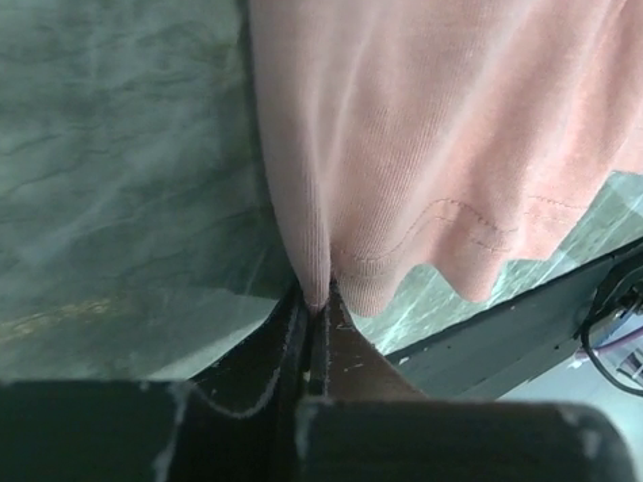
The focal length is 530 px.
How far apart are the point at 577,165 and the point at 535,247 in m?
0.039

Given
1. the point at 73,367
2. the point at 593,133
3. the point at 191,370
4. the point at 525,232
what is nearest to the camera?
the point at 73,367

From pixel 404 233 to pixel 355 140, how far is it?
0.041 m

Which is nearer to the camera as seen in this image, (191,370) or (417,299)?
(191,370)

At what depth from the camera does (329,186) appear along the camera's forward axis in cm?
13.1

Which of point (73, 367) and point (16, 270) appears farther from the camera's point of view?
point (73, 367)

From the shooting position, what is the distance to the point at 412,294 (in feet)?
0.645

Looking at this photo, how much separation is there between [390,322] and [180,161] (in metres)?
0.122

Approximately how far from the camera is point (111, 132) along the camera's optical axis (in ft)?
0.295

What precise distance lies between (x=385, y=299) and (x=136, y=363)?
3.00 inches

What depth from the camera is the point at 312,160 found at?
11.4 cm

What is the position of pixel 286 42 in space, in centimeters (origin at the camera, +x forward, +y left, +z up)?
(9.5, 0.6, 3.6)

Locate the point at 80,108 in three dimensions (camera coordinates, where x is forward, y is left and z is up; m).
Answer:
(0.085, 0.038, 0.021)

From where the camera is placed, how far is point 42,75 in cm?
7.8

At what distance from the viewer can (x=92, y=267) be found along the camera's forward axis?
10.6 centimetres

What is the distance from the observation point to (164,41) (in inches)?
3.36

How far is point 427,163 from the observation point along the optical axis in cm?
14.0

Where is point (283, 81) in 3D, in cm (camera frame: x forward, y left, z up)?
(9.9, 0.7, 3.0)

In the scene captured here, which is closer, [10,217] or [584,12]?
[10,217]

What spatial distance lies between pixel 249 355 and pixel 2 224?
1.85 inches

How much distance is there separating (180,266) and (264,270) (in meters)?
0.025

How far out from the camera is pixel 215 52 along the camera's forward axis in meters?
0.091

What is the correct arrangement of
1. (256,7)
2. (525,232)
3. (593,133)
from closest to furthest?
(256,7)
(593,133)
(525,232)
